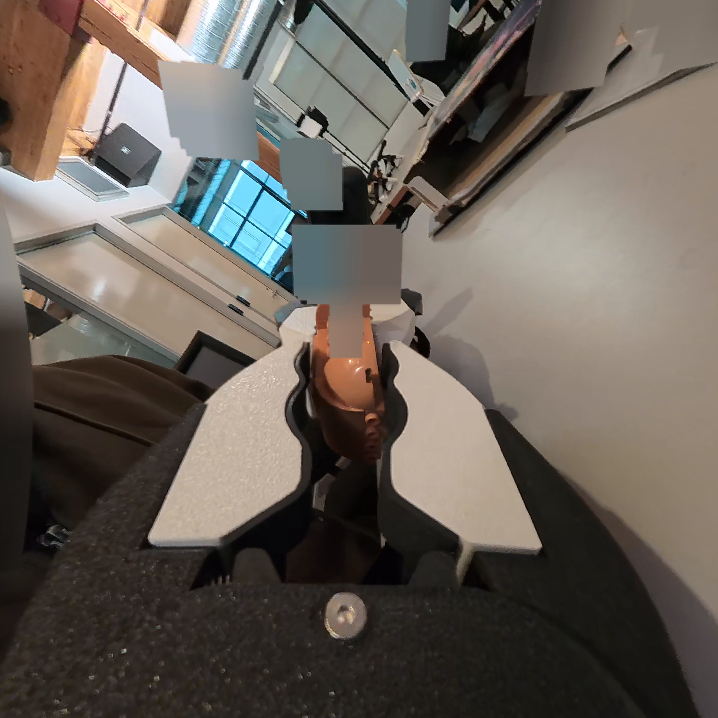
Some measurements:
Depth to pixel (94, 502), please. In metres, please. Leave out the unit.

0.234

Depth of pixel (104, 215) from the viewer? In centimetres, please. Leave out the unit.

301.2

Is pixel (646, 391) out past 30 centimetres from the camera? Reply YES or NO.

NO.

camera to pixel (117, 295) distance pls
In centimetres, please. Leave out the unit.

251.6

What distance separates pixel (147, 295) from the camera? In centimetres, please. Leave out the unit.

272.8

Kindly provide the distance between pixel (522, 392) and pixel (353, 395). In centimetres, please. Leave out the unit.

13.7

